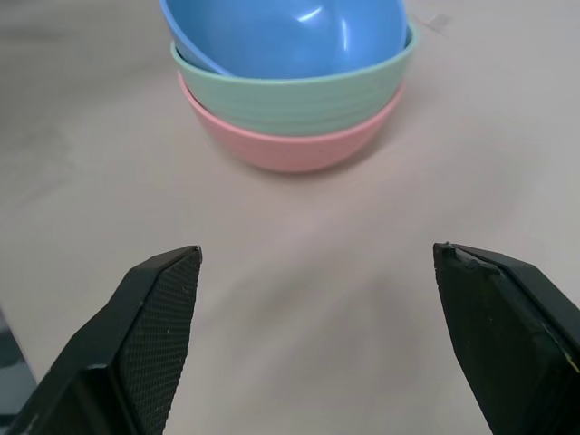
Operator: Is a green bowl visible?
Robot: Yes.
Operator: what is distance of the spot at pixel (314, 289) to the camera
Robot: 20.1 cm.
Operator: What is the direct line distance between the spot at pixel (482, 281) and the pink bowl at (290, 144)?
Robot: 13.8 cm.
